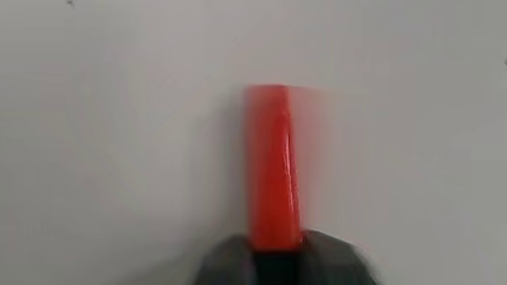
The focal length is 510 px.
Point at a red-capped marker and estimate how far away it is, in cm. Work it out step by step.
Location: (268, 127)
Endpoints: (269, 85), (276, 249)
Size in pixels = √((276 − 269)² + (249 − 85)²) = 164 px
True size ≈ 3.3 cm
Distance = focal length × true size / size in pixels = 510 × 3.3 / 164 = 10.3 cm
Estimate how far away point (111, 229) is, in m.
0.098
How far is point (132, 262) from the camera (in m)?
0.097
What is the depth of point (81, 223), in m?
0.098
